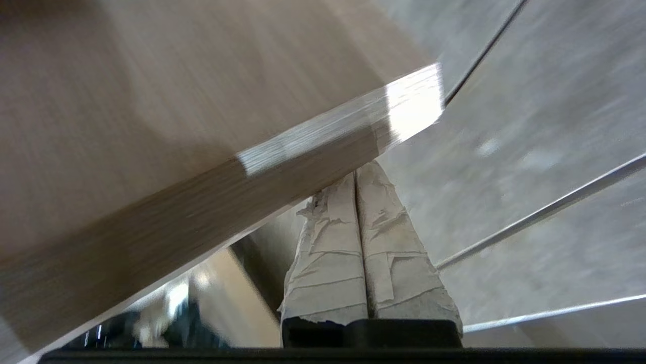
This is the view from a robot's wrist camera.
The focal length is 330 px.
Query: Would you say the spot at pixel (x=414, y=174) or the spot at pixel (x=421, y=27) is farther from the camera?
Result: spot at pixel (x=414, y=174)
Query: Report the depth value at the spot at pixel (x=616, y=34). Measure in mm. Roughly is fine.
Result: 128
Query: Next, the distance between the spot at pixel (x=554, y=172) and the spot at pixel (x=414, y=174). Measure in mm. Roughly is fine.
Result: 96
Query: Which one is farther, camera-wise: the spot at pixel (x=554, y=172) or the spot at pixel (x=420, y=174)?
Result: spot at pixel (x=420, y=174)
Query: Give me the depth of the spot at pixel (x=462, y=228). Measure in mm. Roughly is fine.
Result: 234
